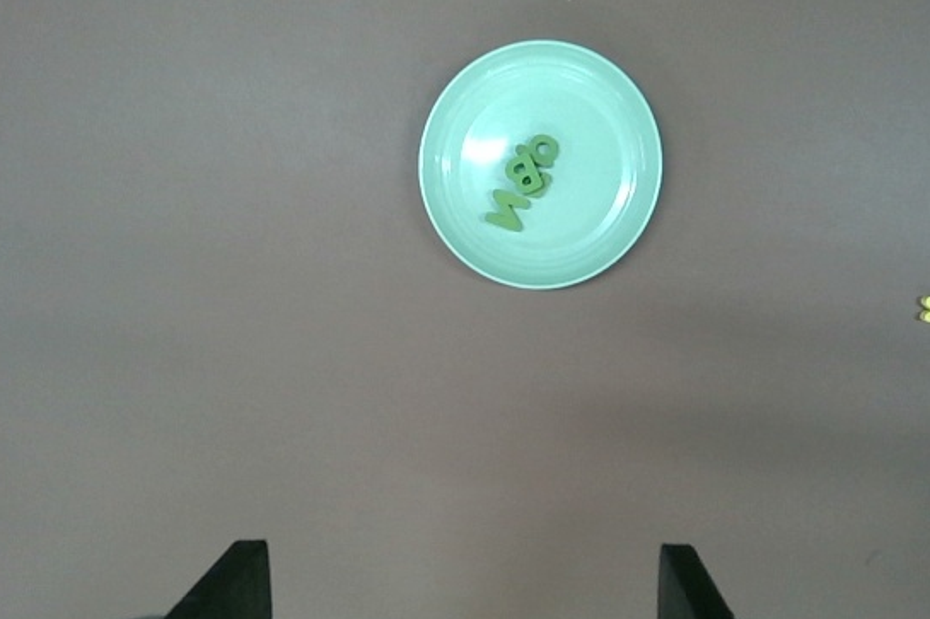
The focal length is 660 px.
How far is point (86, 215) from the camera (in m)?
0.598
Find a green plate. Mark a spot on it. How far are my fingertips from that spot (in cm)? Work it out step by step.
Where the fingertips would meet: pixel (464, 581), depth: about 16.4 cm
Green plate: pixel (528, 89), depth: about 54.9 cm
Ahead = object depth - fingertip depth = 54.9 - 16.4 = 38.5 cm
Right of the fingertips: about 2.9 cm
Down from the fingertips: about -26.4 cm
Straight-line distance = sqrt(ahead^2 + right^2 + down^2) = sqrt(38.5^2 + 2.9^2 + (-26.4)^2) = 46.8 cm
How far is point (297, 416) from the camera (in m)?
0.621
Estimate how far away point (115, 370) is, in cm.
62.3
